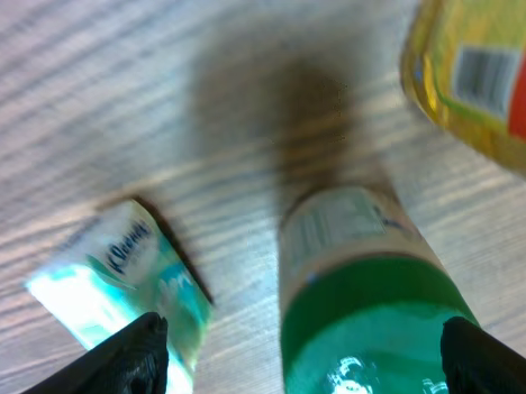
Asked to hand over the right-hand one of the two as seen in the picture, which would you give, the bottle at [370, 298] or the packet at [115, 275]?
Answer: The bottle
For a grab at the centre of this view, which way should the robot correct to get the bottle at [370, 298], right or left?
Answer: Right
If this image is rotated 90 degrees counterclockwise, would the packet at [115, 275] end up below or above the gripper?
Answer: Below
